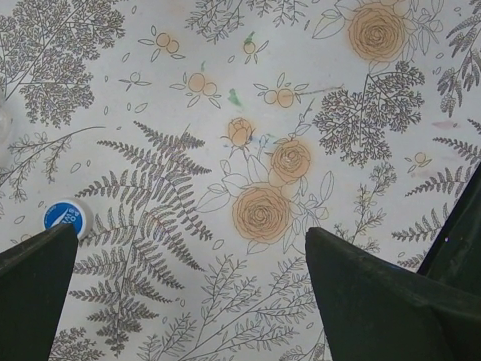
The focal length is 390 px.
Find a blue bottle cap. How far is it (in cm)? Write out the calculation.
Position in the image: (71, 211)
Endpoints: (47, 210), (91, 223)
Apparent size = sqrt((91 - 47)**2 + (223 - 210)**2) = 46 px
Physical size ~ 2.9 cm
Distance = focal length * physical size / apparent size = 390 * 2.9 / 46 = 24.6 cm
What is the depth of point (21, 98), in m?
0.263
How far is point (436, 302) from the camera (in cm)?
7.7
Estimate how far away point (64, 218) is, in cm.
24.9
